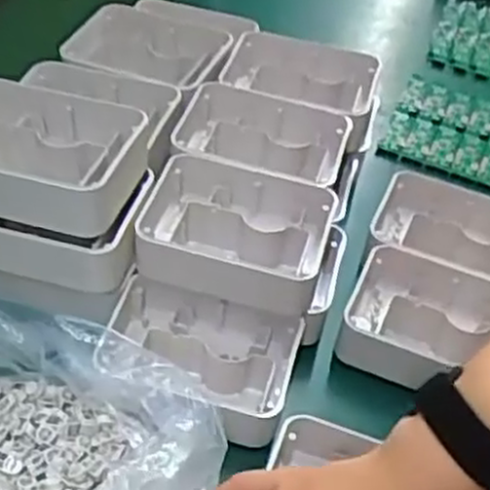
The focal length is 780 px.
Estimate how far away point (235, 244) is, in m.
0.53
